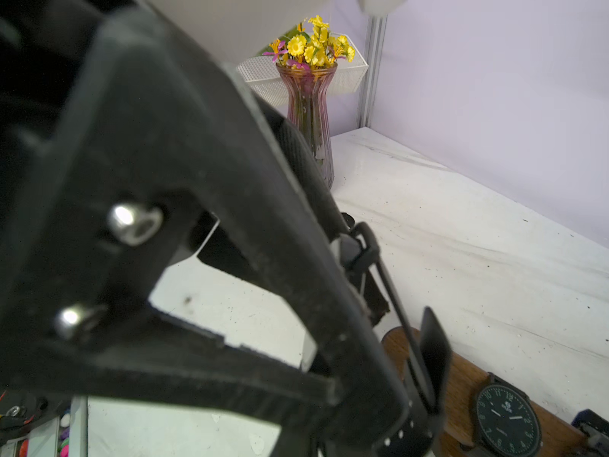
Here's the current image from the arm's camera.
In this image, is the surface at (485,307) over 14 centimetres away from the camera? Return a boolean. true
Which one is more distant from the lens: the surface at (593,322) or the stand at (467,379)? surface at (593,322)
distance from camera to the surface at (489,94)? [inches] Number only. 19.4
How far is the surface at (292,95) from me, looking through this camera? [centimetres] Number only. 41.1
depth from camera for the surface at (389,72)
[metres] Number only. 0.681
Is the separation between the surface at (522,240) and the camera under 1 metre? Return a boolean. true
